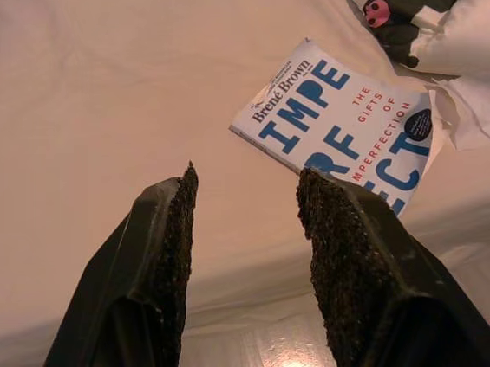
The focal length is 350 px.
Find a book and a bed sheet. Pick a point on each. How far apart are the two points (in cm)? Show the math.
Book: pixel (325, 118), depth: about 40.6 cm
Bed sheet: pixel (94, 72), depth: about 46.7 cm
Offset in the image plane: about 29.8 cm
Depth offset = 46.7 - 40.6 = 6.1 cm
Distance = sqrt(offset in the image plane^2 + depth offset^2) = sqrt(29.8^2 + 6.1^2) = 30.4 cm
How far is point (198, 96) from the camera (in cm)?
44.4
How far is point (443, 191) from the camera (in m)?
0.379
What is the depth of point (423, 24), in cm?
45.0
